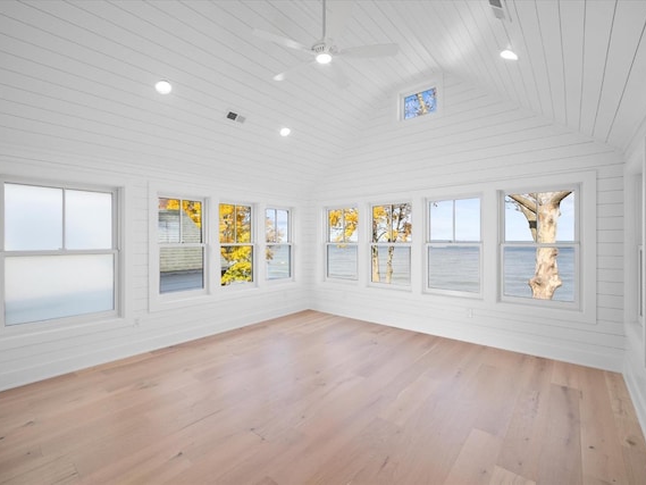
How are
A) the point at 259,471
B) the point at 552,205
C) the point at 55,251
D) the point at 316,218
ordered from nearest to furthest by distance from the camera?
the point at 259,471, the point at 55,251, the point at 552,205, the point at 316,218

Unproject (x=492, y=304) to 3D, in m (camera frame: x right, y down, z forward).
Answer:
(2.16, 0.80, 4.18)

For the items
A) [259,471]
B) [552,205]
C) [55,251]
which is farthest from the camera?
[552,205]

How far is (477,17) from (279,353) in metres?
3.83

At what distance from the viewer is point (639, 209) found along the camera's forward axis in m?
3.20

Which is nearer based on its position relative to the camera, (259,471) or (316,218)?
(259,471)

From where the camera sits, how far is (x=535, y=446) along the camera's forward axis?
220 centimetres

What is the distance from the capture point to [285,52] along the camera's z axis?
338 centimetres

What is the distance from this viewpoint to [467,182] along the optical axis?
4.40 m

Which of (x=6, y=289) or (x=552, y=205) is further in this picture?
(x=552, y=205)

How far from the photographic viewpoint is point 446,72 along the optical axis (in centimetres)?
442

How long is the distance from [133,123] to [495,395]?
442 centimetres

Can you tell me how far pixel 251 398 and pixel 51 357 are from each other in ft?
7.20

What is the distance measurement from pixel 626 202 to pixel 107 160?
5490mm

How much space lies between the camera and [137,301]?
3.92 meters

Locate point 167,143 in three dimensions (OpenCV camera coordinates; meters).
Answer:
(-1.85, -1.17, 3.76)

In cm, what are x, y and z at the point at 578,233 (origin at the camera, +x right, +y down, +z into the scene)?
(291, -10, 375)

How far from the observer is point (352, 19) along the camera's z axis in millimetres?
3215

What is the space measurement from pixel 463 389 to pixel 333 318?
2799 millimetres

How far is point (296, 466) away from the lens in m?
1.97

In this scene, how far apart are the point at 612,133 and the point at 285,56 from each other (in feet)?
10.8

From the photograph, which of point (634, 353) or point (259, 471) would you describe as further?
point (634, 353)

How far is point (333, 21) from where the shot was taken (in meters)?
2.39
